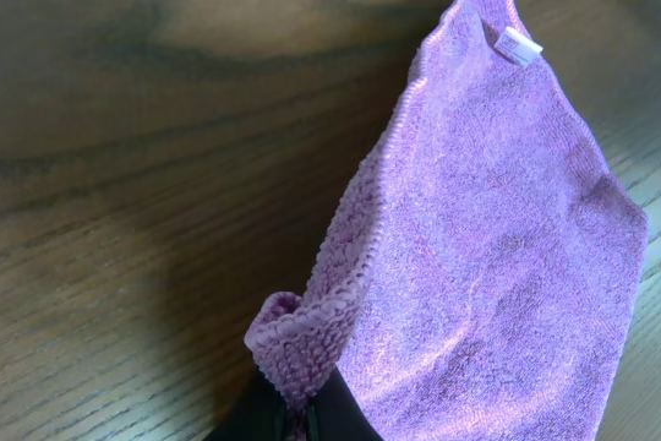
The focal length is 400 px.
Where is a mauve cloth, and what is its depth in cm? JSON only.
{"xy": [466, 301], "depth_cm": 20.3}
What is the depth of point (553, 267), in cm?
22.4
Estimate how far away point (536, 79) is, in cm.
22.9
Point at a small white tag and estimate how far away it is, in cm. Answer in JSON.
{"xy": [515, 44], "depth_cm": 22.2}
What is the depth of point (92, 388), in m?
0.150
